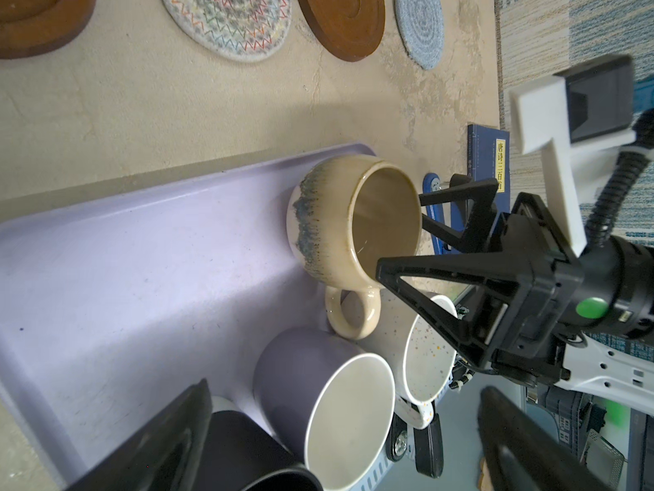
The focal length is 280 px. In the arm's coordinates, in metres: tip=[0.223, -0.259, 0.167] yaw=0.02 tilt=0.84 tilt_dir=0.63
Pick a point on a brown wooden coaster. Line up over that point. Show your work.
Brown wooden coaster: pixel (54, 21)
Spot straight below the gripper: (209, 313)
Offset right in the picture ≈ -0.076 m
Offset up in the picture ≈ 0.155 m
Picture right, in the arm's axes = (cos(yaw), sin(yaw)) = (cos(0.02), sin(0.02)) = (1.000, 0.020)
Picture up, in the arm's axes = (-sin(yaw), cos(yaw)) = (-0.020, 1.000)
Move = offset right × picture right + offset up × picture up = -0.076 × (1.000, 0.020) + 0.155 × (-0.020, 1.000) = (-0.079, 0.153) m
Target = tip + move = (0.223, -0.259) + (-0.079, 0.153) = (0.144, -0.106) m
Distance to move = √((-0.079)² + 0.153²) = 0.172 m
Lined up before the move (within 0.02 m)? 0.172 ≥ 0.02, so no
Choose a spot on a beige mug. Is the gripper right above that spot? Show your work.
Beige mug: pixel (357, 185)
Spot straight below the gripper: (209, 313)
Offset right in the picture ≈ 0.060 m
Offset up in the picture ≈ 0.083 m
Picture right, in the arm's axes = (cos(yaw), sin(yaw)) = (cos(0.02), sin(0.02)) = (1.000, 0.020)
Picture up, in the arm's axes = (-sin(yaw), cos(yaw)) = (-0.020, 1.000)
Move = offset right × picture right + offset up × picture up = 0.060 × (1.000, 0.020) + 0.083 × (-0.020, 1.000) = (0.058, 0.084) m
Target = tip + move = (0.223, -0.259) + (0.058, 0.084) = (0.281, -0.175) m
Distance to move = √(0.058² + 0.084²) = 0.102 m
Lined up (within 0.02 m)? 0.102 ≥ 0.02, so no
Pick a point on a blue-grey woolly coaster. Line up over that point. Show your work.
Blue-grey woolly coaster: pixel (418, 32)
Spot straight below the gripper: (209, 313)
Offset right in the picture ≈ 0.239 m
Offset up in the picture ≈ 0.286 m
Picture right, in the arm's axes = (cos(yaw), sin(yaw)) = (cos(0.02), sin(0.02)) = (1.000, 0.020)
Picture up, in the arm's axes = (-sin(yaw), cos(yaw)) = (-0.020, 1.000)
Move = offset right × picture right + offset up × picture up = 0.239 × (1.000, 0.020) + 0.286 × (-0.020, 1.000) = (0.233, 0.291) m
Target = tip + move = (0.223, -0.259) + (0.233, 0.291) = (0.456, 0.032) m
Distance to move = √(0.233² + 0.291²) = 0.373 m
Lined up before the move (within 0.02 m)? 0.373 ≥ 0.02, so no
